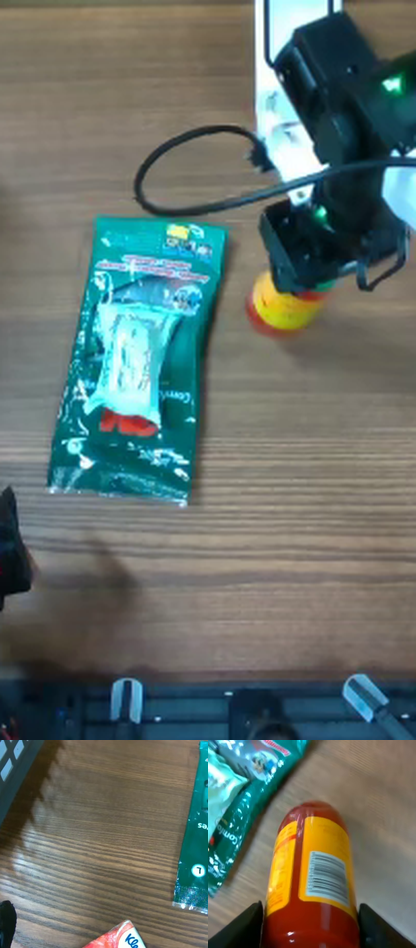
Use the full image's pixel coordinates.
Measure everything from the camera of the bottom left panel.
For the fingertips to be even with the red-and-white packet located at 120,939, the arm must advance 4.5 centimetres.
